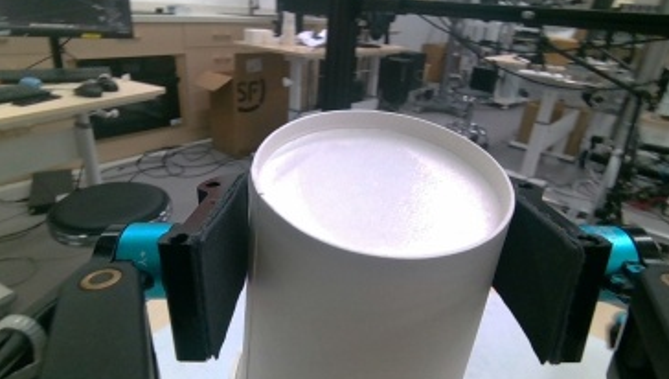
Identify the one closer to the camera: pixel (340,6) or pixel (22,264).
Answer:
Pixel (340,6) sits closer.
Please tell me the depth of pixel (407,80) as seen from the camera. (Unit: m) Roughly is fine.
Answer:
The camera is 4.3 meters from pixel (407,80).
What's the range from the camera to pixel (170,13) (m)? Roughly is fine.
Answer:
Approximately 2.6 meters.
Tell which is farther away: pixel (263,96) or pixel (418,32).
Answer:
Pixel (418,32) sits farther back.
